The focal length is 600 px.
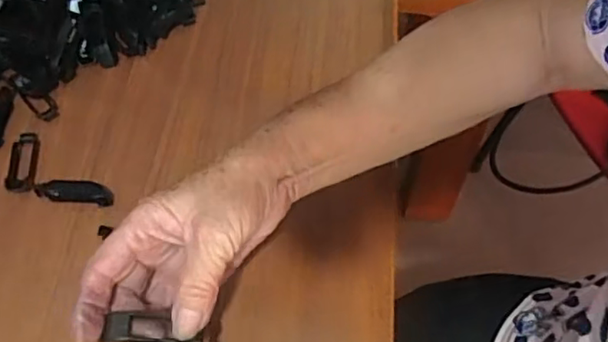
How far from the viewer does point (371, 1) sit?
22.82 inches

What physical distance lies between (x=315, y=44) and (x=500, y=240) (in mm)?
706

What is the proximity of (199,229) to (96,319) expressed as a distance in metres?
0.070

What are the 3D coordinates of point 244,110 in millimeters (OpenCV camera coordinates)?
(-50, -51, 508)

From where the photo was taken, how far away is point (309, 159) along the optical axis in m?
0.363

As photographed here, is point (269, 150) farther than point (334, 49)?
No

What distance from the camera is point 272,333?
0.405 metres

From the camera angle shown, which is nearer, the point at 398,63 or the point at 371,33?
the point at 398,63

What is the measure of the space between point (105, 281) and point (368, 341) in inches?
6.90

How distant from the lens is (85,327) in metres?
0.309

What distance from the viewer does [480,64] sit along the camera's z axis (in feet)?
1.259

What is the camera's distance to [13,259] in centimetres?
43.5

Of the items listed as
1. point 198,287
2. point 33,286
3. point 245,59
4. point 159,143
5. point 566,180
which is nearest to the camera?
point 198,287

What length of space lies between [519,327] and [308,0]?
34.6 cm

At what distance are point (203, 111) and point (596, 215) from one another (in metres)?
0.839

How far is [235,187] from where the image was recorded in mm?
322

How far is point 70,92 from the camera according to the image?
0.522 meters

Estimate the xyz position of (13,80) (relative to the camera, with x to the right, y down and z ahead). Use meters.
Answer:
(-0.247, -0.077, 0.514)

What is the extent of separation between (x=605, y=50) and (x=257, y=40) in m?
0.299

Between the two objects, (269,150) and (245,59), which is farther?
(245,59)

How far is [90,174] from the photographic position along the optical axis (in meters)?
0.466

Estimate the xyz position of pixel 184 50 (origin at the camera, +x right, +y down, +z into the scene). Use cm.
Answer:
(-10.7, -10.8, 54.2)

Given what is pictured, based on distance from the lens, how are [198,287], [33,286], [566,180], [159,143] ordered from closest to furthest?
1. [198,287]
2. [33,286]
3. [159,143]
4. [566,180]
